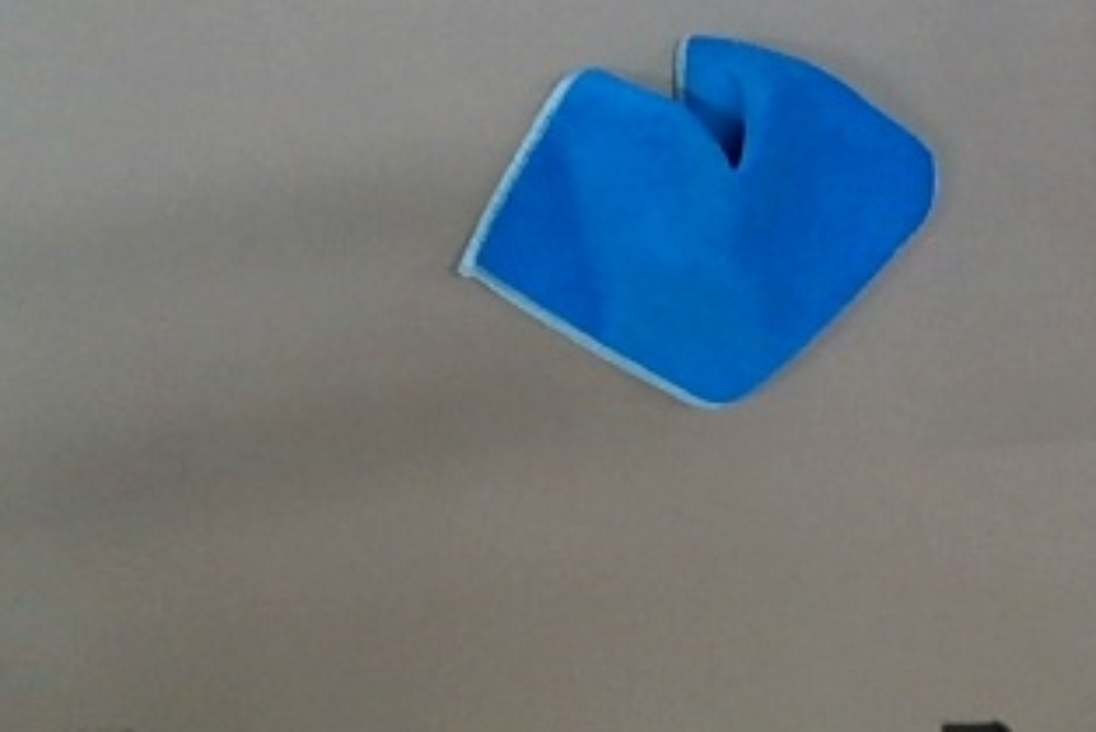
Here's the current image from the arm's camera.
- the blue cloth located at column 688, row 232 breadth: 6.7 in.
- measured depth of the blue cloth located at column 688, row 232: 24.7 in.
